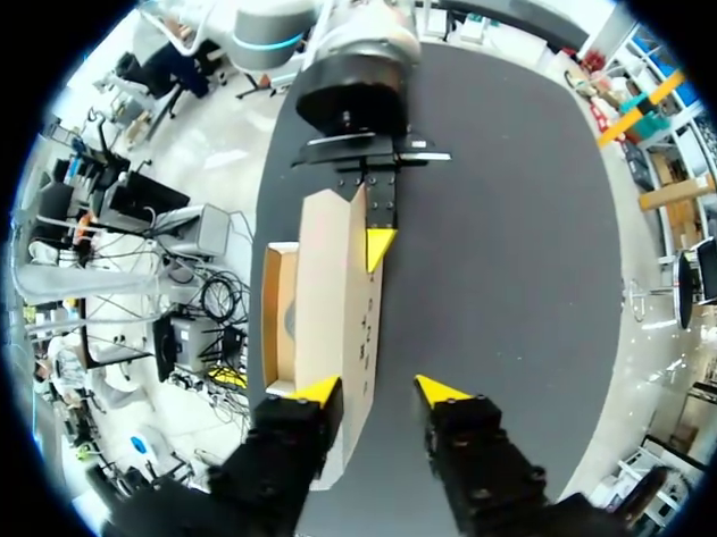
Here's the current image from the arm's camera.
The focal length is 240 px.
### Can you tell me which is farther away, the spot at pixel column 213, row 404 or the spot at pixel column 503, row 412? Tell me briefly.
The spot at pixel column 213, row 404.

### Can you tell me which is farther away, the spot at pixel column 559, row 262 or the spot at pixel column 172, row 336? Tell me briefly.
The spot at pixel column 172, row 336.

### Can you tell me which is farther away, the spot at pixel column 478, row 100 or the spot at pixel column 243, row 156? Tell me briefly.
The spot at pixel column 243, row 156.

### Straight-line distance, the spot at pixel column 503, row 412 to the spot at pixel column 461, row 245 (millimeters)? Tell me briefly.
Approximately 268 mm.

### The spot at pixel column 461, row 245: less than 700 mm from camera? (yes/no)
yes

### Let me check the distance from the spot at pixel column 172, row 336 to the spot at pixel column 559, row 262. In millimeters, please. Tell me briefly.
That's roughly 1358 mm.

